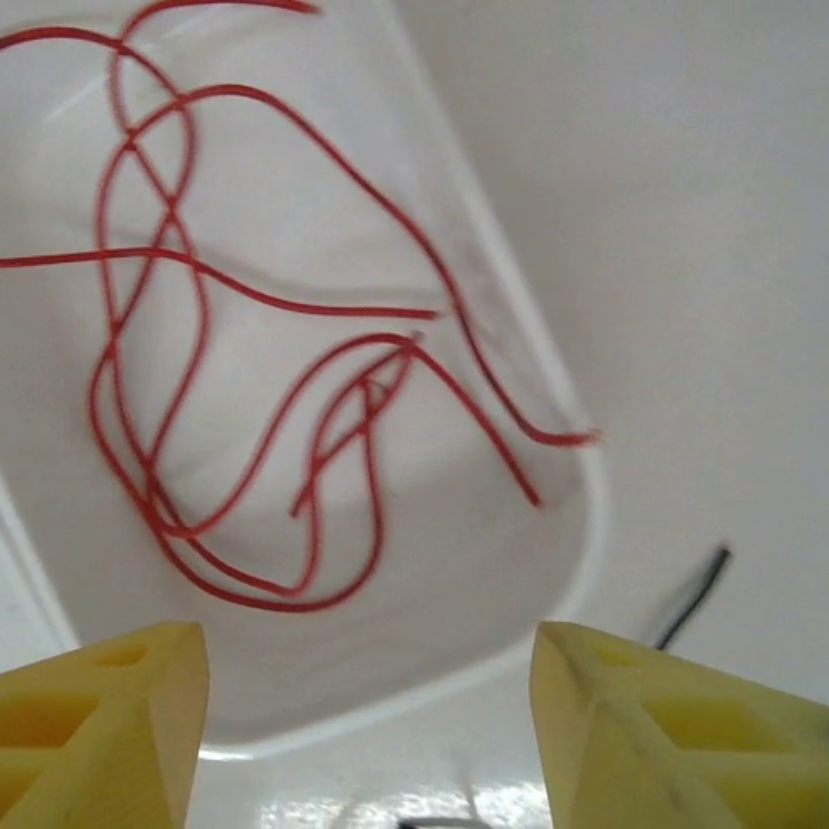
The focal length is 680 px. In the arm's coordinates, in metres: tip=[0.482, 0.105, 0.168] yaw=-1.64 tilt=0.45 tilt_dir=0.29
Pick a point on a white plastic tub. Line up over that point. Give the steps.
White plastic tub: at (477, 565)
Where the gripper would land: (438, 490)
Offset right in the picture ≈ 0.014 m
Offset up in the picture ≈ -0.027 m
Picture right, in the arm's axes = (cos(yaw), sin(yaw)) = (cos(-1.64), sin(-1.64)) = (-0.069, -0.998)
Picture up, in the arm's axes = (-sin(yaw), cos(yaw)) = (0.998, -0.069)
Move = offset right × picture right + offset up × picture up = 0.014 × (-0.069, -0.998) + (-0.027) × (0.998, -0.069) = (-0.028, -0.012) m
Goal = tip + move = (0.482, 0.105) + (-0.028, -0.012) = (0.454, 0.093) m
Length of the move = √((-0.028)² + (-0.012)²) = 0.030 m
Lined up before moving (within 0.02 m)? 0.030 ≥ 0.02, so no
